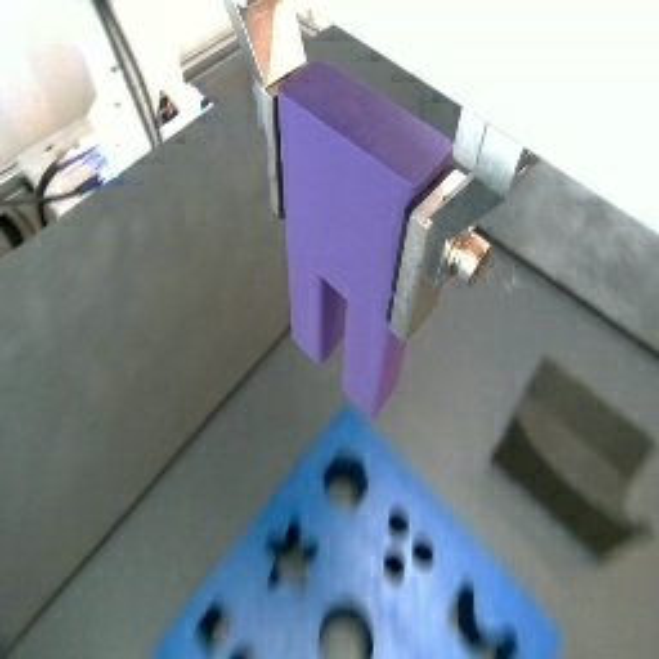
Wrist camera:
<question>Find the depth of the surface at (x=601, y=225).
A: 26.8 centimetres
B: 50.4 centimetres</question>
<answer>B</answer>
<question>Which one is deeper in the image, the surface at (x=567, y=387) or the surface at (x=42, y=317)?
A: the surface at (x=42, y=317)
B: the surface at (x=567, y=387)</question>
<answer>B</answer>
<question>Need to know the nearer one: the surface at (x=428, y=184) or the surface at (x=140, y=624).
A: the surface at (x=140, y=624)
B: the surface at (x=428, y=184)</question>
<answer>B</answer>
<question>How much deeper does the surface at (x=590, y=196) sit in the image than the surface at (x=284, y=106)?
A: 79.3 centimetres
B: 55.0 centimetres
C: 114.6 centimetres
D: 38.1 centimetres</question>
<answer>D</answer>
